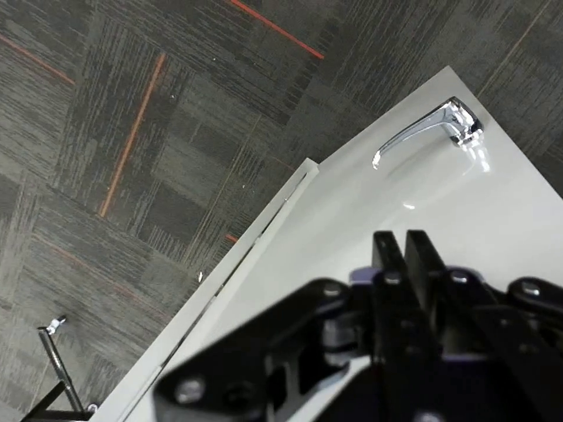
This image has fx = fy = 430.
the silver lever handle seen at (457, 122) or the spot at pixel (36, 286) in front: the silver lever handle seen at (457, 122)
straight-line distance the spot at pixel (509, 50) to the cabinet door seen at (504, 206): 3.1 ft
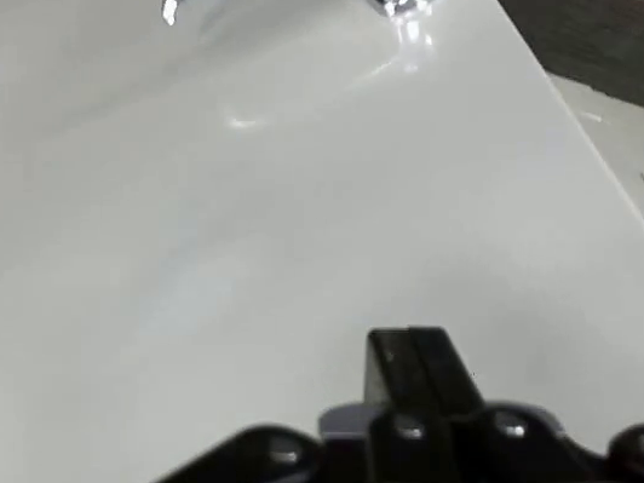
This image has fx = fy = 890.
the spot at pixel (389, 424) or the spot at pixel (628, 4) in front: the spot at pixel (389, 424)
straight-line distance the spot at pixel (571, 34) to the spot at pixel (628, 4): 0.3 ft
